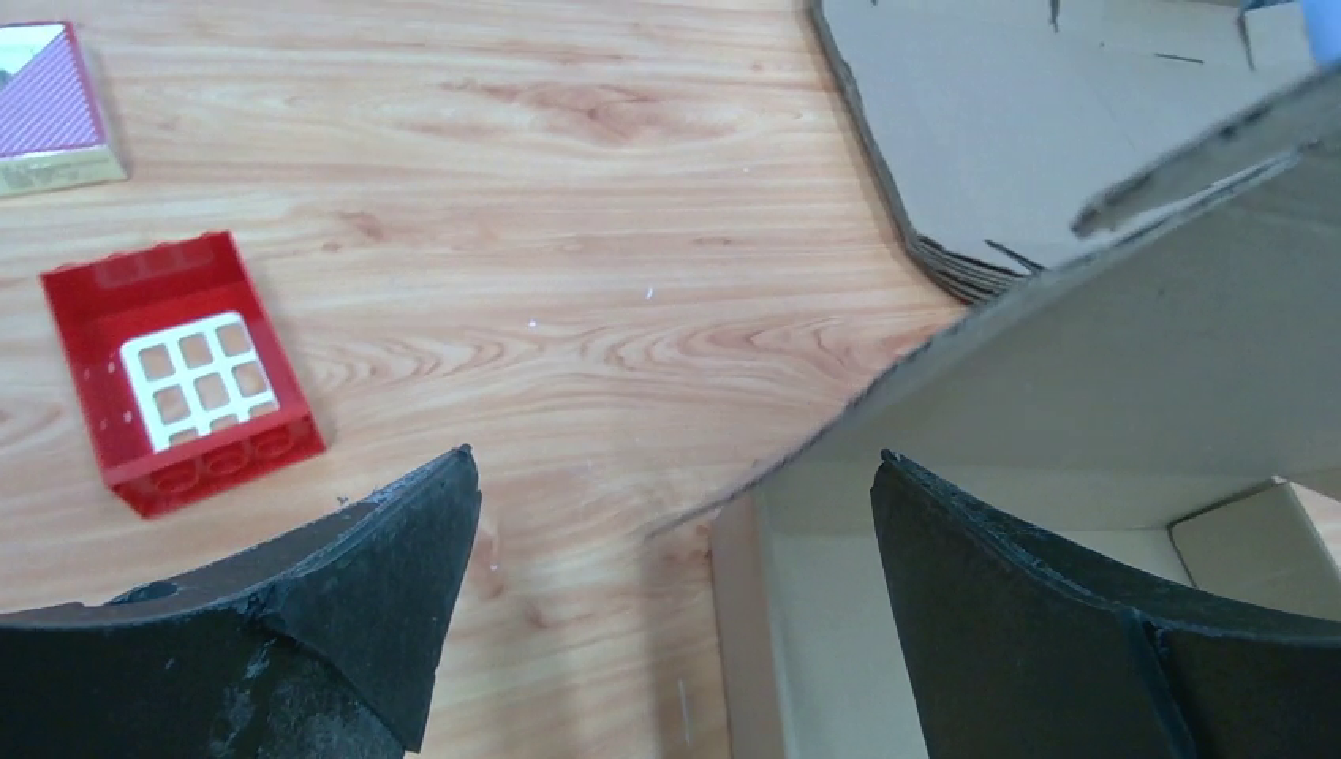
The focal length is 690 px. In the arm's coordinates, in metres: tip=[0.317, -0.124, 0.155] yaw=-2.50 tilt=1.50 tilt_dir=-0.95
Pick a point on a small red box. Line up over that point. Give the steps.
Small red box: at (198, 415)
Going straight down, the gripper lands at: (597, 635)
Offset right in the image ≈ -0.165 m
Offset up in the image ≈ 0.072 m
Image right, in the arm's axes = (cos(yaw), sin(yaw)) = (cos(-2.50), sin(-2.50)) = (-0.801, -0.598)
Image up, in the arm's axes = (-sin(yaw), cos(yaw)) = (0.598, -0.801)
Move = offset right × image right + offset up × image up = -0.165 × (-0.801, -0.598) + 0.072 × (0.598, -0.801) = (0.175, 0.041) m
New position = tip + move = (0.317, -0.124) + (0.175, 0.041) = (0.492, -0.083) m
Length of the move = √(0.175² + 0.041²) = 0.180 m
Already lined up (within 0.02 m)? 0.180 ≥ 0.02, so no
